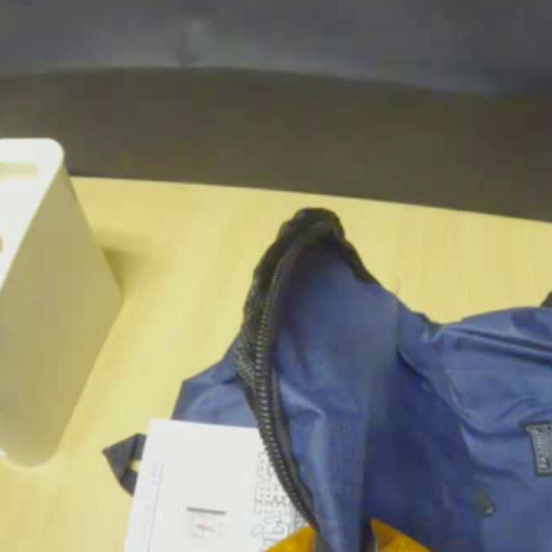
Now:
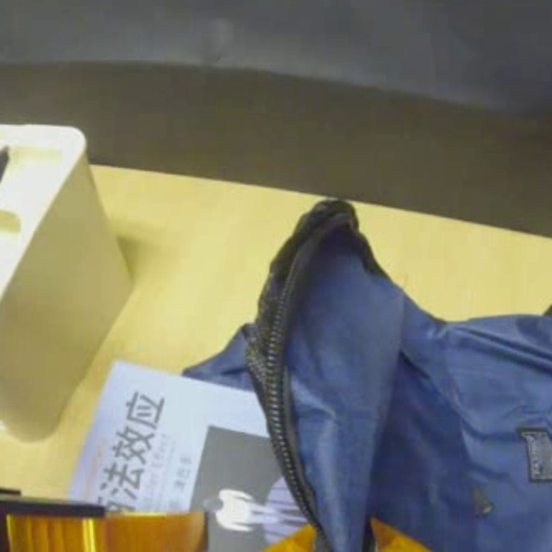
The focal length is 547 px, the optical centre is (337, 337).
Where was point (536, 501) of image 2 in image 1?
[544, 495]
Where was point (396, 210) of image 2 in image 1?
[386, 203]
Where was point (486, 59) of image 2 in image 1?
[469, 44]
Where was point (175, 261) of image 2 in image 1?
[164, 270]
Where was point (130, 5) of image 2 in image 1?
[100, 11]
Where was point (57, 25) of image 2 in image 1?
[26, 36]
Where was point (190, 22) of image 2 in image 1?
[162, 24]
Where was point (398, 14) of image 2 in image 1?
[376, 3]
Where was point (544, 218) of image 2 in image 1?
[537, 203]
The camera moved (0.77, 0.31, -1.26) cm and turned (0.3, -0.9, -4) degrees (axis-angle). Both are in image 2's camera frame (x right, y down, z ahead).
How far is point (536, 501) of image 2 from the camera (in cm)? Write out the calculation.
In image 1: (544, 495)
Lens distortion: too large to triangulate
Estimated depth ≈ 37.1 cm
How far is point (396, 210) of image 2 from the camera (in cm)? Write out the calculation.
In image 1: (386, 203)
Lens distortion: too large to triangulate
Estimated depth ≈ 61.2 cm
